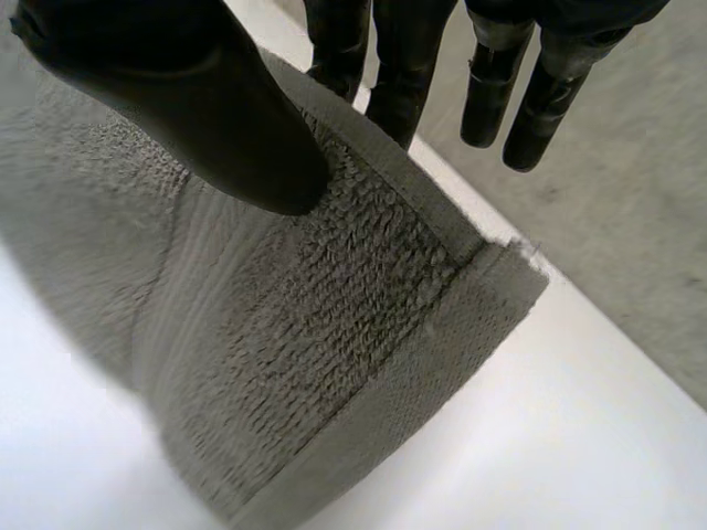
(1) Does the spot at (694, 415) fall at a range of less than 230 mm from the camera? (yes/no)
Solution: No.
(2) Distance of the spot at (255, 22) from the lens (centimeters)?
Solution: 79.2 cm.
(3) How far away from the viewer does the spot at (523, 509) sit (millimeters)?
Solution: 342 mm.
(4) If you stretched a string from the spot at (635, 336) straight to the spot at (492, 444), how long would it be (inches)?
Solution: 13.3 in.
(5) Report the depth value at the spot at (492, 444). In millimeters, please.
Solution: 371 mm.
